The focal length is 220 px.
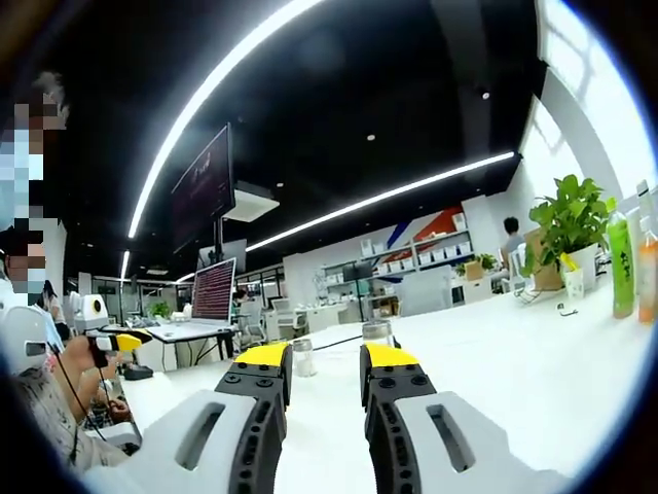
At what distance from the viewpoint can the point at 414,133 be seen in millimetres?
2573

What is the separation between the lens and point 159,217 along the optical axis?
3.216 metres

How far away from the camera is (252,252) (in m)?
5.308

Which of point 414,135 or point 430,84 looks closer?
point 430,84

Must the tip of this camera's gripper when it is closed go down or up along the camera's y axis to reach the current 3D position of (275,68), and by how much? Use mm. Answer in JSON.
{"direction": "up", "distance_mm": 1664}

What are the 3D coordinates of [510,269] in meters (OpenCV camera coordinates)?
(2.018, 0.256, 1.743)

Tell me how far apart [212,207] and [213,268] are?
0.864ft

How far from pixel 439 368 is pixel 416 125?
9.723ft

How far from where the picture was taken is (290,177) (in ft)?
10.551

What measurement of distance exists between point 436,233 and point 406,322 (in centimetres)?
447.3

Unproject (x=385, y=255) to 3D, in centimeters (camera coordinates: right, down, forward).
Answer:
(147.9, 25.1, 540.6)

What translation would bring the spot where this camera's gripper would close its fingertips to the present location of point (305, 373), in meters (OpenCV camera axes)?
(-0.061, 0.244, 0.320)

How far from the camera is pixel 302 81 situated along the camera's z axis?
1.655m

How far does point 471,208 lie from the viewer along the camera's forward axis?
4246mm

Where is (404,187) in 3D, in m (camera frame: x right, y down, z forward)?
(1.367, -1.025, 3.565)

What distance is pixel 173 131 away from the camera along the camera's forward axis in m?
1.479

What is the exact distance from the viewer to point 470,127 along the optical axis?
234.6cm

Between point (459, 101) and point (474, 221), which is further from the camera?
point (474, 221)

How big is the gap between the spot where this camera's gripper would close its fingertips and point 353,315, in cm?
420.7

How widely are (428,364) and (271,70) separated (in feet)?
7.399

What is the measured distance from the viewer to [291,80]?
1618 millimetres

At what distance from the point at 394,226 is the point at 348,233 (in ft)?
4.098

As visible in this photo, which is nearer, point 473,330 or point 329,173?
point 473,330

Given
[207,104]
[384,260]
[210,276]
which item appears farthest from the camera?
[384,260]

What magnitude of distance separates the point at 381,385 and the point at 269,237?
5.096 meters

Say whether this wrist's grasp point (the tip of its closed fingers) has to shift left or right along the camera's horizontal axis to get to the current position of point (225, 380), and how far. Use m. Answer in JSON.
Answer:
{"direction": "left", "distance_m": 0.047}

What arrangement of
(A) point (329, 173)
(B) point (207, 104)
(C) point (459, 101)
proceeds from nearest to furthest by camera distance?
(B) point (207, 104), (C) point (459, 101), (A) point (329, 173)
